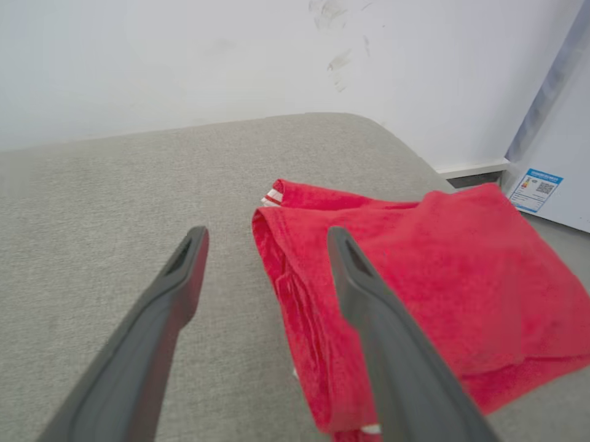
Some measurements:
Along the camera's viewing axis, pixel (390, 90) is 0.619 m out.
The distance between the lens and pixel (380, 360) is 0.069 m.
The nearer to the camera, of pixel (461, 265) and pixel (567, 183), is pixel (461, 265).
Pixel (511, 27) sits 0.598 m from the camera.
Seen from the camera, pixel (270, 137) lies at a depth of 0.366 m.
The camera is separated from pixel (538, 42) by 0.632 m.
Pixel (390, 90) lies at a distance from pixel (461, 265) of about 0.529 m.
